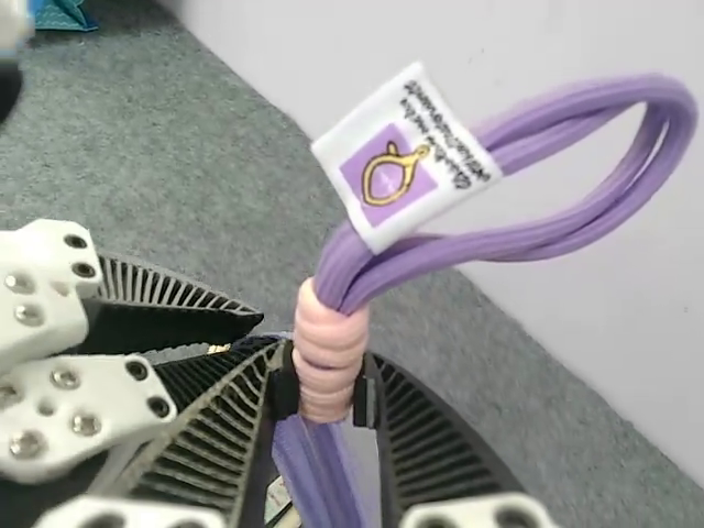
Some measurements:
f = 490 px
At what distance from the camera does the spot at pixel (341, 276) appear in cm? 9.2 cm
For my depth test, please say which of the spot at pixel (277, 106) and the spot at pixel (646, 95) is the farther object. the spot at pixel (277, 106)
Can you measure the spot at pixel (150, 278) to the spot at pixel (341, 276) in cm? 8.5 cm
